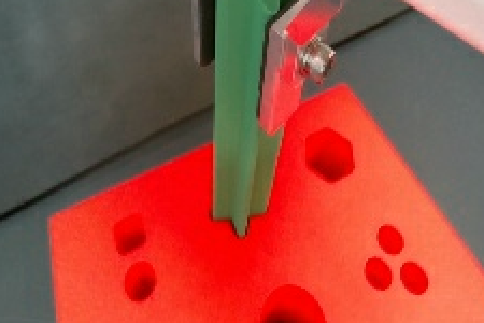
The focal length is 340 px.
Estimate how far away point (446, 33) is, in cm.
37.7
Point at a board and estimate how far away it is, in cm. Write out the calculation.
Pixel: (211, 302)
Opposite edges: (52, 251), (472, 251)
Size in the image = 472 − 52 = 420 px
Physical size ≈ 25.2 cm
Depth = focal length × physical size / size in the image = 340 × 25.2 / 420 = 20.4 cm
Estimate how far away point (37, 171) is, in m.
0.278
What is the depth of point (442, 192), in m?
0.276
